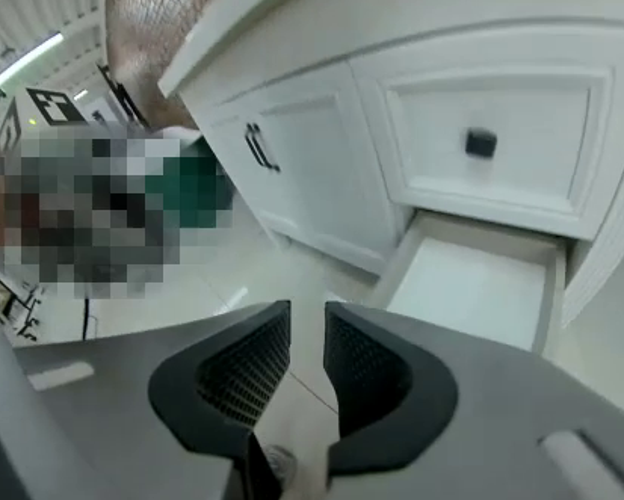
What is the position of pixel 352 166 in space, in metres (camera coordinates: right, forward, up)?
(0.067, 0.350, 0.133)

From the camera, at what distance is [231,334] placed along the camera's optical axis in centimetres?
8.3

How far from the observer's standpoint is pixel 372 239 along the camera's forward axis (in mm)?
483

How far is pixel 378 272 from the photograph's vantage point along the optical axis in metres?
0.59

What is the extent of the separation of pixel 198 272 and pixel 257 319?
121.8cm

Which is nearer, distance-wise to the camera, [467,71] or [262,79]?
[467,71]

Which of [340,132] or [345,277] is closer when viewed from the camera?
[340,132]

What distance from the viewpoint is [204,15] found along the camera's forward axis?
0.674ft

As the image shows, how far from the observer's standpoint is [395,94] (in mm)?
206

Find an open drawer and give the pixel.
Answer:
(473,281)

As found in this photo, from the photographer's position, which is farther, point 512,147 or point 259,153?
point 259,153

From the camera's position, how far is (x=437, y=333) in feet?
0.26

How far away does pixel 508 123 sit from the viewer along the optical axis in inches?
6.04

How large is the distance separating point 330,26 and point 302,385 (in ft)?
2.60

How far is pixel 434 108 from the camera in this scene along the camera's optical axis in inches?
7.60

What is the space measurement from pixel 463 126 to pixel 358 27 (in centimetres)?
15.4

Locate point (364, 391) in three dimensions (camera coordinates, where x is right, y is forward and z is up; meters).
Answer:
(0.022, 0.093, -0.061)

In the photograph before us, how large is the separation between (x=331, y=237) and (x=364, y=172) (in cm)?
28.7
